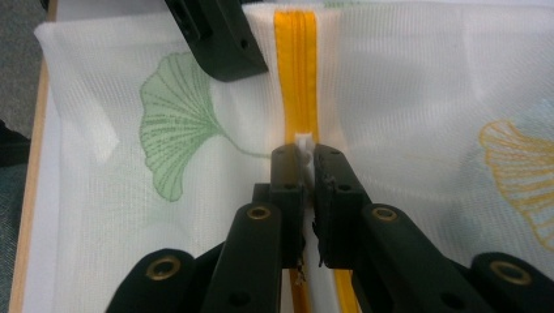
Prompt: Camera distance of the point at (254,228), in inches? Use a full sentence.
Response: The distance from the camera to the point at (254,228) is 2.6 inches.

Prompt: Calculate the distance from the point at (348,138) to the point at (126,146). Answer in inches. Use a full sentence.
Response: In the real scene, the point at (348,138) and the point at (126,146) are separated by 3.8 inches, point to point.

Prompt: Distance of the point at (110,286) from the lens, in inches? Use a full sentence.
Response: In camera coordinates, the point at (110,286) has a depth of 4.1 inches.

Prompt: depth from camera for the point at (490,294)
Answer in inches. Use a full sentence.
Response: Measured from the camera, the point at (490,294) is 2.1 inches away.

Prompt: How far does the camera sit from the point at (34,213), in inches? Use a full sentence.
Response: The point at (34,213) sits 4.3 inches from the camera.

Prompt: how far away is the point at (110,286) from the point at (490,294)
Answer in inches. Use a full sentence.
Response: The estimated distance from the point at (110,286) to the point at (490,294) is 4.5 inches.

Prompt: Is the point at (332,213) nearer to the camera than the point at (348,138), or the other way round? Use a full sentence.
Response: Between the point at (348,138) and the point at (332,213), the one that comes first in depth is the point at (332,213).

